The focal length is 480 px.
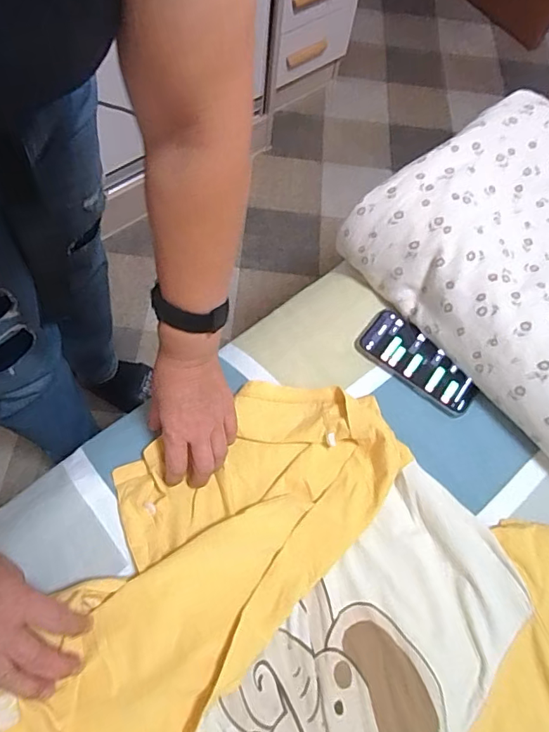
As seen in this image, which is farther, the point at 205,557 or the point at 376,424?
the point at 376,424

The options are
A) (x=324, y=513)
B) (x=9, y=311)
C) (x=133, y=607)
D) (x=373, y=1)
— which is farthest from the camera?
(x=373, y=1)

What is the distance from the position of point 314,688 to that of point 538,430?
33.7 centimetres

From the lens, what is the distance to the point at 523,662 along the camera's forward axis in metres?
0.46

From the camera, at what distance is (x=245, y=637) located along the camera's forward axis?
443mm

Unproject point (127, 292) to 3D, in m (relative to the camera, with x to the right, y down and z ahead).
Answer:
(-0.370, -0.185, 1.197)

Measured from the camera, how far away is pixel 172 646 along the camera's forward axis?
1.413ft

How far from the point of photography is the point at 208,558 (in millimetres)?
459

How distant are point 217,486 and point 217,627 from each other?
127mm

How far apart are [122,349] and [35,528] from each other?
70.0 centimetres

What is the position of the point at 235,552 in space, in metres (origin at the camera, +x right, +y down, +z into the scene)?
(-0.037, 0.175, 0.466)

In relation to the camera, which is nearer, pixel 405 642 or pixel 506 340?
pixel 405 642

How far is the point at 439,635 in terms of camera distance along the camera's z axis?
1.520ft

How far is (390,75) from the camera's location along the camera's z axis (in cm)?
168.6

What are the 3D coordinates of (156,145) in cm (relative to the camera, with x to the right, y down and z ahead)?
(-8.2, -15.2, 32.5)

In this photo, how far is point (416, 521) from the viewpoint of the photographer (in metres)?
0.51

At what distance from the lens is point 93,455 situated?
20.58 inches

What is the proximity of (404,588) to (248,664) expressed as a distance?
0.526 feet

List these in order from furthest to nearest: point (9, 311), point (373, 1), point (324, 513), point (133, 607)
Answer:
point (373, 1)
point (9, 311)
point (324, 513)
point (133, 607)

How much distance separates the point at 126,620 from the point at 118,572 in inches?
1.68

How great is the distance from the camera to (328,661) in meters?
0.45

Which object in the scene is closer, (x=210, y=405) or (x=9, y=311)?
(x=210, y=405)

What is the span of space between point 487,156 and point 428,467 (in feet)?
1.26
